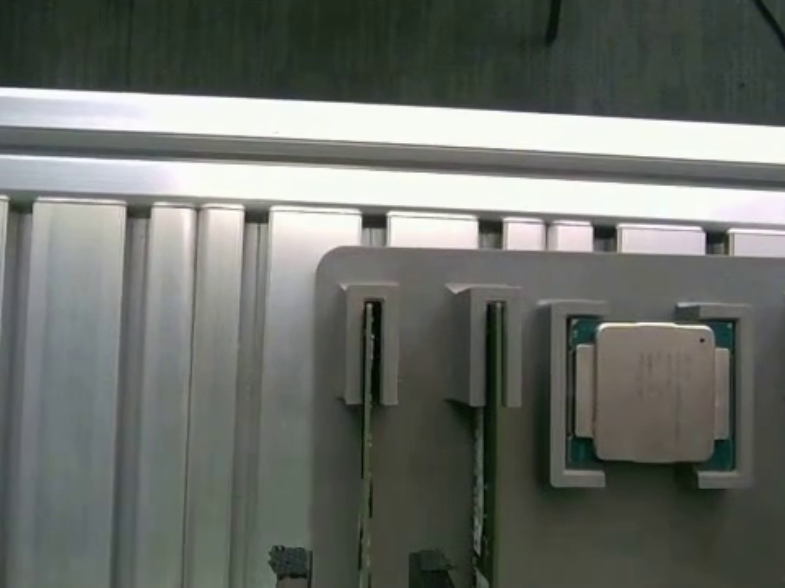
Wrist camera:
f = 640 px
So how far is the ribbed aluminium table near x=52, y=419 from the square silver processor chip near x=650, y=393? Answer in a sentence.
The estimated distance from the square silver processor chip to the ribbed aluminium table is 19.1 cm.
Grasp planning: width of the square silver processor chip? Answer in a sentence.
To grasp the square silver processor chip, the gripper must open about 3.8 cm.
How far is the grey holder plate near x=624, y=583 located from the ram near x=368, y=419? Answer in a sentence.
The vector from the grey holder plate to the ram has a length of 10.5 cm.
